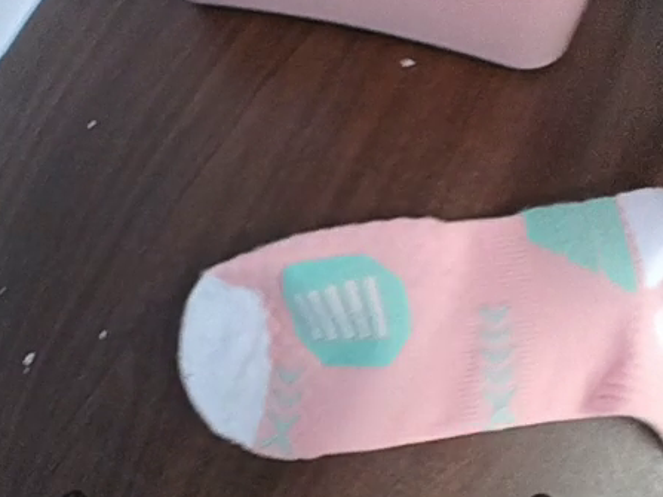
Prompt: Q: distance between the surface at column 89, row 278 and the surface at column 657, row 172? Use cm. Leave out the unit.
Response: 27.8

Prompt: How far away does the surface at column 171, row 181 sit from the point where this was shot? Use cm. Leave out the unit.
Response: 23.6

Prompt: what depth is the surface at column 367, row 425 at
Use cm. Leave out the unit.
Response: 18.9

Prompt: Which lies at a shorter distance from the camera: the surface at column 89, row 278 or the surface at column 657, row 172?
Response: surface at column 657, row 172

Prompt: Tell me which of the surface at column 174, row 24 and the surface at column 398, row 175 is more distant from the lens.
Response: surface at column 174, row 24

